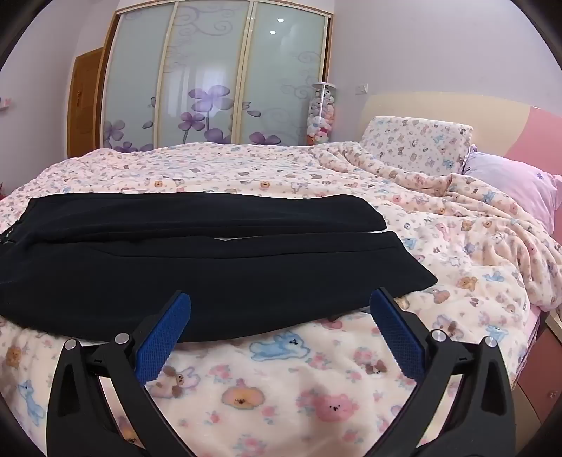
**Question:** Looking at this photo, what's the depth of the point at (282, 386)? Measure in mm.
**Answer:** Roughly 125 mm.

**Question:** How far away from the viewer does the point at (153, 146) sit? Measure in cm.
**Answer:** Its depth is about 186.5 cm.

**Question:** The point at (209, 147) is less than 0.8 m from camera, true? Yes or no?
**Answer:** no

